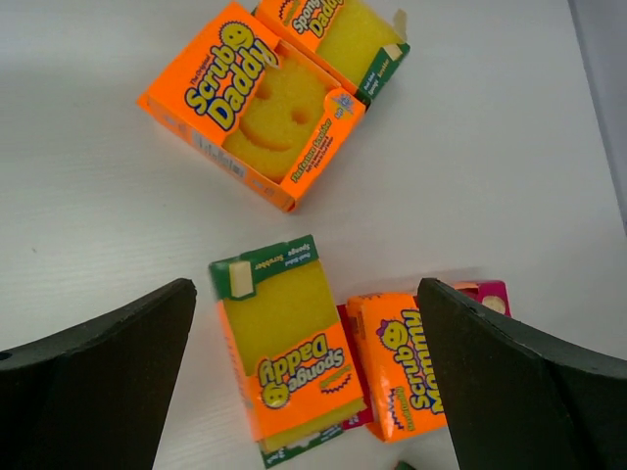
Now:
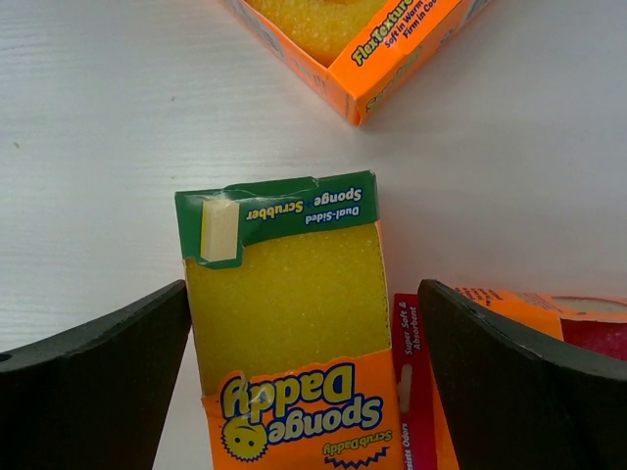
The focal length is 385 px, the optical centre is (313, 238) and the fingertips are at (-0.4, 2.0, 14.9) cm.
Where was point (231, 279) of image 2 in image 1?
[250, 304]
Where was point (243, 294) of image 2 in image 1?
[258, 311]
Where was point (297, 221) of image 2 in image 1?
[281, 266]
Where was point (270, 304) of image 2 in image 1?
[274, 313]
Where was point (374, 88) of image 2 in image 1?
[303, 193]
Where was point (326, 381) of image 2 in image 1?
[313, 346]
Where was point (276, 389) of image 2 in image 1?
[287, 360]
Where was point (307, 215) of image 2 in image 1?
[285, 261]
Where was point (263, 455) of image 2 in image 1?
[288, 401]
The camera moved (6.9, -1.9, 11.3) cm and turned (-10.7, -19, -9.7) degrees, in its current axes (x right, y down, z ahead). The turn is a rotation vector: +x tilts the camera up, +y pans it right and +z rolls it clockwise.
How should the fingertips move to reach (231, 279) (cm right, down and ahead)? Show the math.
Same point in image 1: (250, 304)
Lens distortion: small
Corrected for the turn = (250, 304) rotated by (10.7, 19, 9.7) degrees = (375, 231)
Shift in x = 375 - 231 = 144 px
Pixels from centre = 375 - 313 = 62 px
Depth = (focal length * move right - pixels from centre * move ahead) / shift = (385 * 6.9 - 62 * 11.3) / 144 = (2656.5 - 700.6) / 144 = 1955.9 / 144 = 13.6 cm
Right of the camera = (x - centre x) * depth / focal length = (231 - 313) * 13.6 / 385 = -2.9 cm
Down from the camera = (y - centre y) * depth / focal length = (279 - 238) * 13.6 / 385 = 1.4 cm
Offset = (right, down, depth) - fingertips = (-2.9, 1.4, 13.6) - (-0.4, 2.0, 14.9) = (-2.5, -0.6, -1.3) cm
If I closed now, would that point be between the fingertips? maybe
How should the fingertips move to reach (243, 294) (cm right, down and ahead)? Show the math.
Same point in image 1: (258, 311)
Lens distortion: small
Corrected for the turn = (258, 311) rotated by (10.7, 19, 9.7) degrees = (381, 239)
Shift in x = 381 - 243 = 138 px
Pixels from centre = 381 - 313 = 68 px
Depth = (focal length * move right - pixels from centre * move ahead) / shift = (385 * 6.9 - 68 * 11.3) / 138 = (2656.5 - 768.4) / 138 = 1888.1 / 138 = 13.7 cm
Right of the camera = (x - centre x) * depth / focal length = (243 - 313) * 13.7 / 385 = -2.5 cm
Down from the camera = (y - centre y) * depth / focal length = (294 - 238) * 13.7 / 385 = 2.0 cm
Offset = (right, down, depth) - fingertips = (-2.5, 2.0, 13.7) - (-0.4, 2.0, 14.9) = (-2.1, 0.0, -1.2) cm
If I closed now, would that point be between the fingertips? maybe
